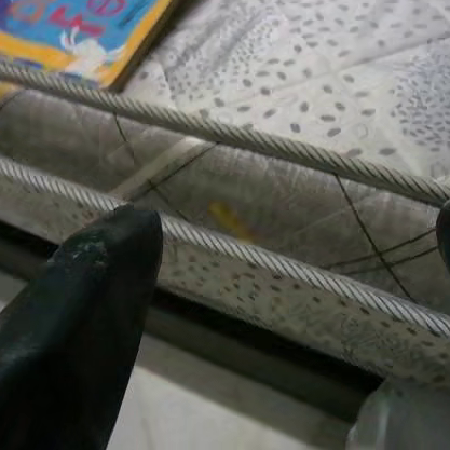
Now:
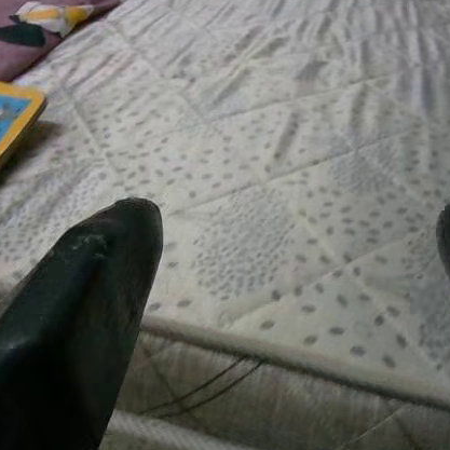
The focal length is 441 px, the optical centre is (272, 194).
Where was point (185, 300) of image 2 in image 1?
[387, 148]
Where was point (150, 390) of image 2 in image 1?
[346, 241]
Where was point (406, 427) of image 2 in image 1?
out of view
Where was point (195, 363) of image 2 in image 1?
[405, 215]
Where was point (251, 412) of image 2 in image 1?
out of view
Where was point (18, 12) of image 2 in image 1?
out of view
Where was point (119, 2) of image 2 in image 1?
out of view
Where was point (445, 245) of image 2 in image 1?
on the gripper
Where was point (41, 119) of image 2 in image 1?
out of view
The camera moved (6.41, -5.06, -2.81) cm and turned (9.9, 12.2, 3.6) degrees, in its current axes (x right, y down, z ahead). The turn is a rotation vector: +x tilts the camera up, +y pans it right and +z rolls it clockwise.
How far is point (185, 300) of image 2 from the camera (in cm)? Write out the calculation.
In image 1: (387, 148)
Lens distortion: small
Without the rotation = (387, 148) rotated by (-9.9, -12.2, -3.6) degrees = (290, 221)
Parallax in x = 290 - 185 = 105 px
Pixels from centre = 290 - 272 = 18 px
Depth = (focal length * move right - pixels from centre * move ahead) / parallax = (441 * 6.41 - 18 * (-2.81)) / 105 = (2826.81 - (-50.58)) / 105 = 2877.39 / 105 = 27.4 cm
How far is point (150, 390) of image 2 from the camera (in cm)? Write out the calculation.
In image 1: (346, 241)
Lens distortion: small
Without the rotation = (346, 241) rotated by (-9.9, -12.2, -3.6) degrees = (257, 317)
Parallax in x = 257 - 150 = 107 px
Pixels from centre = 257 - 272 = -15 px
Depth = (focal length * move right - pixels from centre * move ahead) / parallax = (441 * 6.41 - (-15) * (-2.81)) / 107 = (2826.81 - 42.15) / 107 = 2784.66 / 107 = 26.0 cm
